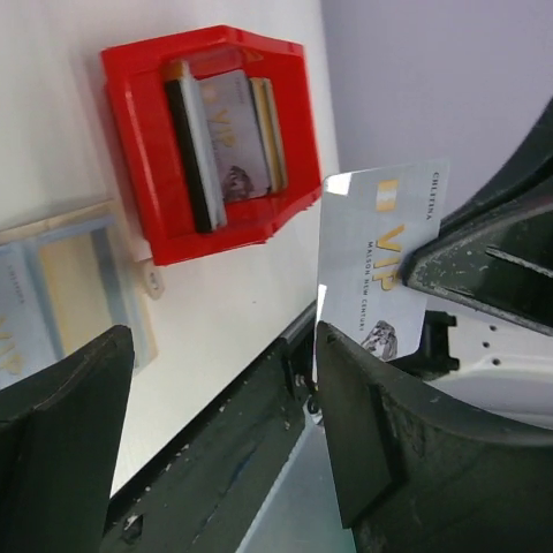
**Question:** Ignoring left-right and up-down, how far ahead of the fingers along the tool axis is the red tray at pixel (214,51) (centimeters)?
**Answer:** 17.8 centimeters

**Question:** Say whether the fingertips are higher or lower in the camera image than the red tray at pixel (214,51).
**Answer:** lower

